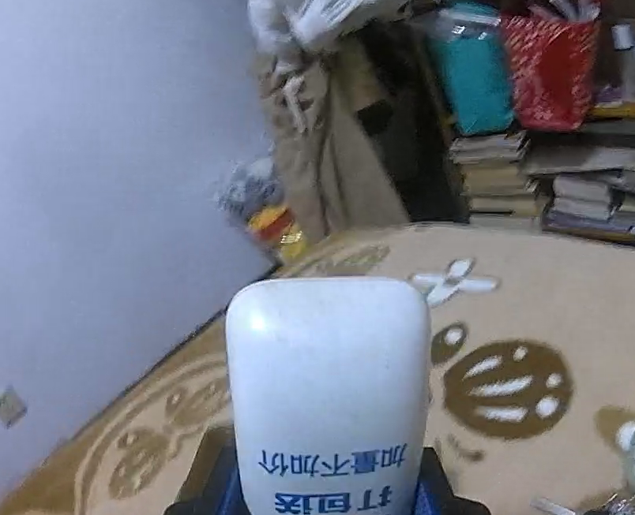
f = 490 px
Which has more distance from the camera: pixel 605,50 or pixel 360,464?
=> Pixel 605,50 is more distant.
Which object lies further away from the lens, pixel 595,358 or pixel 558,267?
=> Pixel 558,267 is the farther one.
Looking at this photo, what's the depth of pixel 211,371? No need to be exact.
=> Approximately 59 cm.
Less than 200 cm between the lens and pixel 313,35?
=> yes
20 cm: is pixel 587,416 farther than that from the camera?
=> yes
